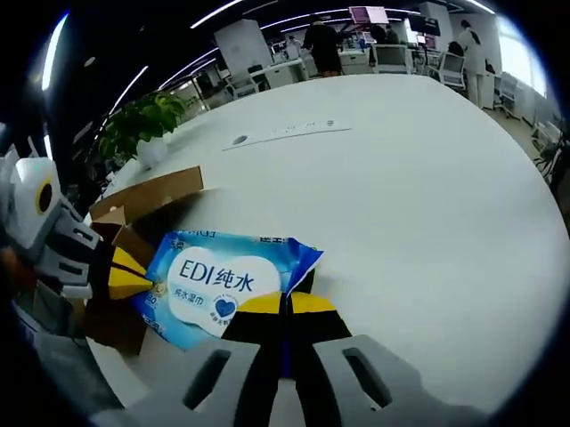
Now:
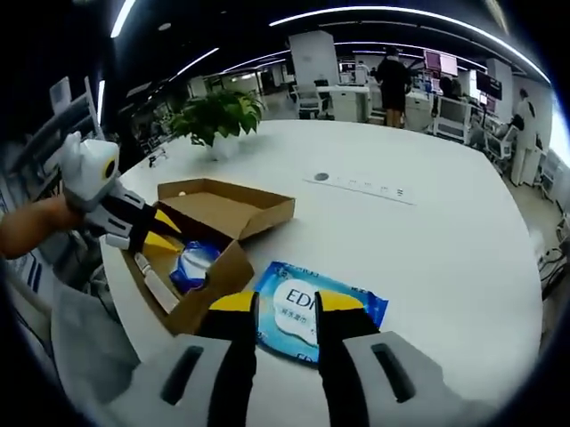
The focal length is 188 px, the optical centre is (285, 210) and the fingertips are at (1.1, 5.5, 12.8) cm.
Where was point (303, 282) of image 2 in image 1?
[199, 248]
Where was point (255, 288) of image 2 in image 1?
[150, 269]
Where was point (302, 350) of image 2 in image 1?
[203, 343]
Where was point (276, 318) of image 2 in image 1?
[170, 302]
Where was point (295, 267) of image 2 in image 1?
[187, 231]
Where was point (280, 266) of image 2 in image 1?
[174, 236]
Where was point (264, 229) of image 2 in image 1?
[163, 205]
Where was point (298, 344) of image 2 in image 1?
[198, 336]
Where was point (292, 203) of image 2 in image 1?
[197, 172]
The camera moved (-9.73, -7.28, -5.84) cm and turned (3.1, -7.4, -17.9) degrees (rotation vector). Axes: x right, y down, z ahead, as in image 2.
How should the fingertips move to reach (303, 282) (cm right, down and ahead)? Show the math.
In image 1: (199, 248)
Lens distortion: too large to triangulate
Depth ≈ 23.6 cm
Right of the camera ≈ 2.3 cm
Down from the camera ≈ 9.7 cm
Offset = (right, down, depth) − fingertips = (2.3, 9.7, 23.6) − (1.1, 5.5, 12.8) = (1.2, 4.2, 10.8) cm
Would the fingertips close on that exact spot? no
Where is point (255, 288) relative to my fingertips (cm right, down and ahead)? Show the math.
In image 1: (150, 269)
Lens distortion: too large to triangulate
Depth ≈ 23.2 cm
Right of the camera ≈ -4.1 cm
Down from the camera ≈ 10.5 cm
Offset = (right, down, depth) − fingertips = (-4.1, 10.5, 23.2) − (1.1, 5.5, 12.8) = (-5.2, 5.0, 10.4) cm
Would the fingertips close on that exact spot? no
